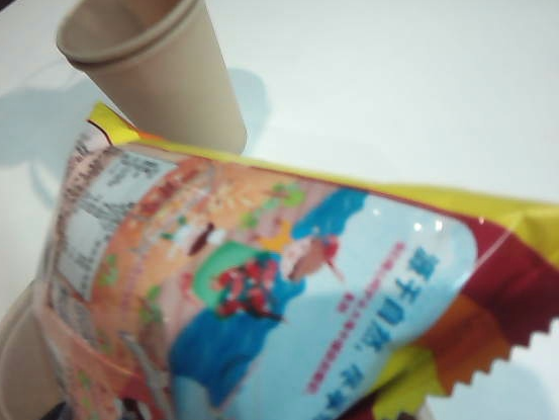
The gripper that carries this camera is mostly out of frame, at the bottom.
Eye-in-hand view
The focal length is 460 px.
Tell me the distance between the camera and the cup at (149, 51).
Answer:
8.0 inches
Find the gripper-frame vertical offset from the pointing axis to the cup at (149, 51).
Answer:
up: 1.8 inches
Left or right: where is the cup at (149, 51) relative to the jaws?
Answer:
left
